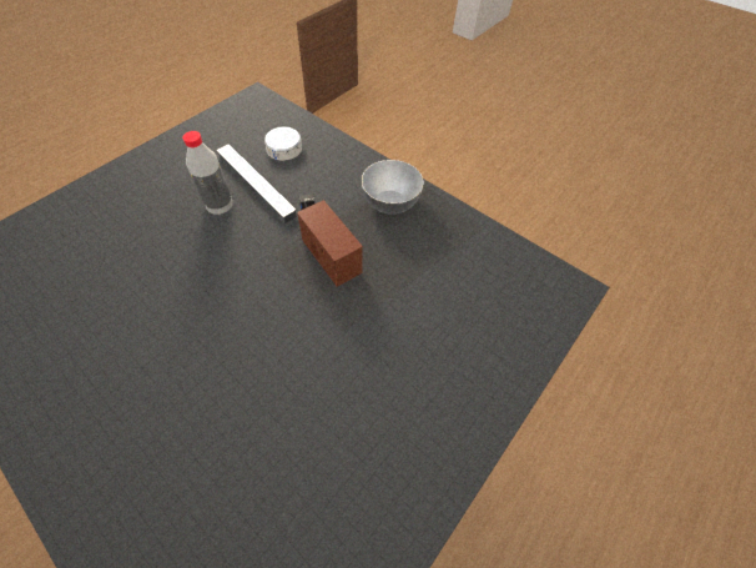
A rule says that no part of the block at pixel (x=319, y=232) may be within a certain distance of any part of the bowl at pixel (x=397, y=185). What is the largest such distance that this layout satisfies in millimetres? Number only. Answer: 90
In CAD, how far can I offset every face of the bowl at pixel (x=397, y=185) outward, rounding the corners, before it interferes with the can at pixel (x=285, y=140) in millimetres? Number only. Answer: 198
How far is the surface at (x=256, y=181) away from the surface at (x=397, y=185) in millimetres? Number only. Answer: 308
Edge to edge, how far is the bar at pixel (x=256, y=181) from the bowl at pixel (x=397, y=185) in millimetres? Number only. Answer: 144
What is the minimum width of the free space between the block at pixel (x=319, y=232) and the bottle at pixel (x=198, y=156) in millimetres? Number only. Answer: 183
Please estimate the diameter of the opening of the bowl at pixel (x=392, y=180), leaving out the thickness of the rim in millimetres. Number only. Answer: 124
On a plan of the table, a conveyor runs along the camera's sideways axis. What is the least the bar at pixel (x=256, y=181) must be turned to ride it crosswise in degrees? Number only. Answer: 46
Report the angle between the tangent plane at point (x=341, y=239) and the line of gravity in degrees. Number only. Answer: 90
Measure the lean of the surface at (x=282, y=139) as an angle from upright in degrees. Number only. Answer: 90
